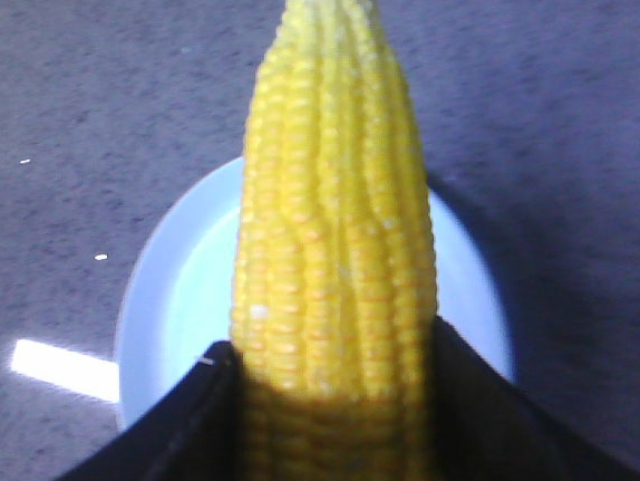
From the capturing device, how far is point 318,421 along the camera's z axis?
8.9cm

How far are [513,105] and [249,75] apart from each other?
0.144 m

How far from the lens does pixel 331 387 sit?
0.090 m

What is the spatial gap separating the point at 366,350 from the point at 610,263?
0.465ft

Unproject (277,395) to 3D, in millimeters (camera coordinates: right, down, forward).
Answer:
(-7, 26, 93)

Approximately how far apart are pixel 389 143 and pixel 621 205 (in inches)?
5.31

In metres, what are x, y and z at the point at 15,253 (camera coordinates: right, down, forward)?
(-0.194, 0.008, 0.355)

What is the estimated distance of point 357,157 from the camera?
0.102 metres

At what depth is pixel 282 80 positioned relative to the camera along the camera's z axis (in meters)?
0.110

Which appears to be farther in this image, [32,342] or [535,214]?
[32,342]

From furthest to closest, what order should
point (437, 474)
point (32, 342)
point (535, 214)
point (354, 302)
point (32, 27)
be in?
point (32, 27) > point (32, 342) > point (535, 214) > point (354, 302) > point (437, 474)

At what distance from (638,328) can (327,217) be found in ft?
0.472

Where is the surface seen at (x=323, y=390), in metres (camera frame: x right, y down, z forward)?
(0.001, 0.024, 0.090)

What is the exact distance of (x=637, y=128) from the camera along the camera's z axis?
20.3cm

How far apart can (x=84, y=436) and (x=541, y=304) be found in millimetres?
236

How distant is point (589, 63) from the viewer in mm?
218

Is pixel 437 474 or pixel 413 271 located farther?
pixel 413 271

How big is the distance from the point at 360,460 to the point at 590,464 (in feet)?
0.113

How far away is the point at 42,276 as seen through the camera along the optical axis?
337 millimetres

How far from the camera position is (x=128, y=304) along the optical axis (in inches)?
10.74

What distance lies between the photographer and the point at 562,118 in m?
0.217

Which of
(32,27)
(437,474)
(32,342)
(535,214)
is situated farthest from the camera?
(32,27)

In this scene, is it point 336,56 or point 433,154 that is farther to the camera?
point 433,154
